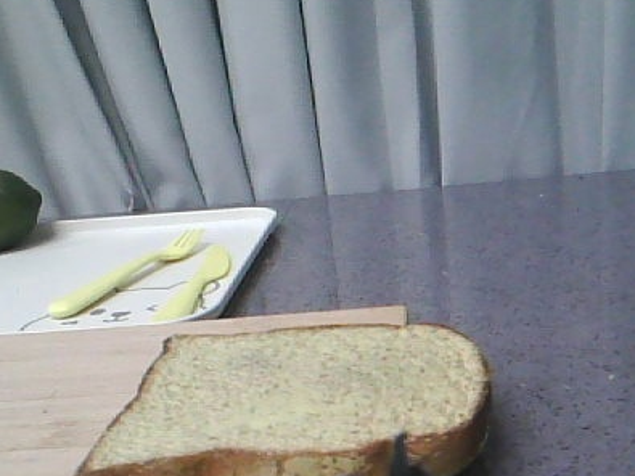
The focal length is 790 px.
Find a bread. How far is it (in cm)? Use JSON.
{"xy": [301, 412], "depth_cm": 28.9}
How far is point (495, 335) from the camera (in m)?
0.42
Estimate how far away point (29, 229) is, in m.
0.67
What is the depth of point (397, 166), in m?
0.77
